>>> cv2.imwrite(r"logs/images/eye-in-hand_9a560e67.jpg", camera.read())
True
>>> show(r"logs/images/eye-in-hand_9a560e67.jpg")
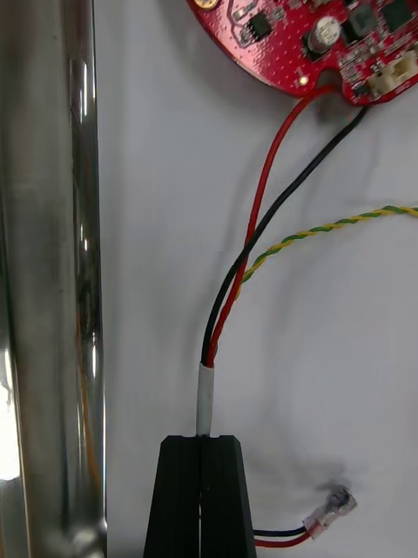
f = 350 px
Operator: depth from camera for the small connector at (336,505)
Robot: 14.1 cm.
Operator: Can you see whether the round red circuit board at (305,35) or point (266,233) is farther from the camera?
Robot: Point (266,233).
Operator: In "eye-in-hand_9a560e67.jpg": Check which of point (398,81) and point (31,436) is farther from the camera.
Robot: Point (31,436).
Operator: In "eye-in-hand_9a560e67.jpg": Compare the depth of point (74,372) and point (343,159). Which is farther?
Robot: Point (74,372).
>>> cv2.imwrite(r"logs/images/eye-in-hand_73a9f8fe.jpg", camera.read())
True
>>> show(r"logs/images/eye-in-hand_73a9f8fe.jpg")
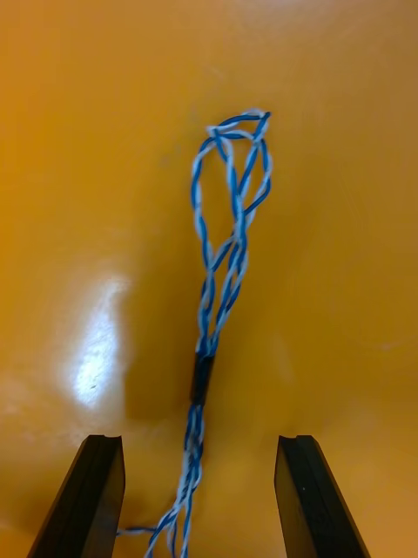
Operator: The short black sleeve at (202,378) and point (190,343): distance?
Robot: 1.2 cm.
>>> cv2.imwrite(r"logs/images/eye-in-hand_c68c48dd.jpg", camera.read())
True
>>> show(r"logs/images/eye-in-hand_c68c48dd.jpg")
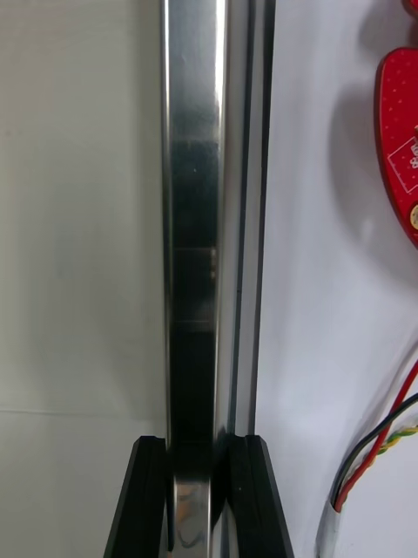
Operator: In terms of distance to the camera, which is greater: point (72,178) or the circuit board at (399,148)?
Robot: Point (72,178).
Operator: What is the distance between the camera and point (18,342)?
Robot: 10.5 cm.
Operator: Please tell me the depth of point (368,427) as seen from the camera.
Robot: 11.2 cm.
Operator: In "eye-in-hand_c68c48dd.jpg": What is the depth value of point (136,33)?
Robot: 8.0 cm.
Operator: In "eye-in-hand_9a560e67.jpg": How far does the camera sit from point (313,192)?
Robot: 10.8 cm.
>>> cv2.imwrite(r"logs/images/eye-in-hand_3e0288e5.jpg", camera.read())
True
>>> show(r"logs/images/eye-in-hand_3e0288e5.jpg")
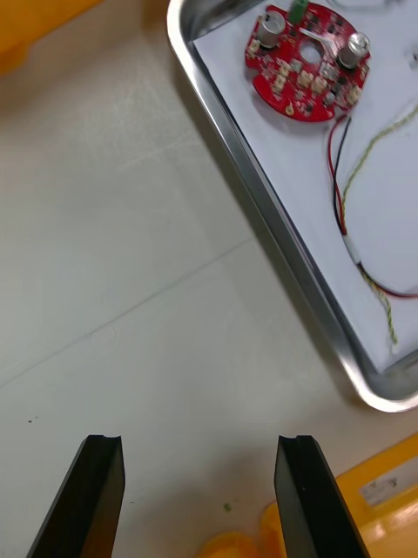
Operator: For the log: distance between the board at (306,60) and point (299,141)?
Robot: 5.8 cm.
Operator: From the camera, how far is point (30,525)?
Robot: 28.3 cm.
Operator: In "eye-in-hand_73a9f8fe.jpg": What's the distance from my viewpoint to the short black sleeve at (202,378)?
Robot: 10.9 cm.
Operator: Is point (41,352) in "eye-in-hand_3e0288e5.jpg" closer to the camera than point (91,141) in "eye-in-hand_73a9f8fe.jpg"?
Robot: No.
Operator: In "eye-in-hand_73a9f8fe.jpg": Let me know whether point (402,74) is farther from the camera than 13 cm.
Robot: No.
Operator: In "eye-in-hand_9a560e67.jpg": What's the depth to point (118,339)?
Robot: 12.8 cm.
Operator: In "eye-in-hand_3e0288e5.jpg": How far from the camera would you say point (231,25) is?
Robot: 25.3 cm.
